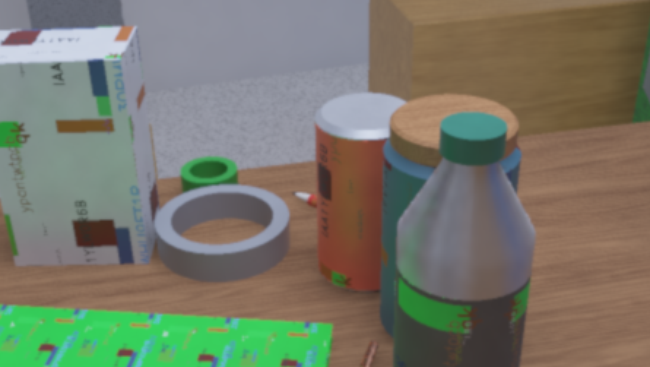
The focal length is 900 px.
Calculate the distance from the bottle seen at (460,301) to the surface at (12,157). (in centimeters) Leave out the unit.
34.0
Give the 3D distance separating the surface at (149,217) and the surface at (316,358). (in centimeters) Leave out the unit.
19.0
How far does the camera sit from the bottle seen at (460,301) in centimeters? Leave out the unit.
42.3
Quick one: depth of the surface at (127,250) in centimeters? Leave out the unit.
64.3
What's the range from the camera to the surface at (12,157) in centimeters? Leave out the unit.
60.6
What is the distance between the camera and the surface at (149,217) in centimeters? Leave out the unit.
65.7
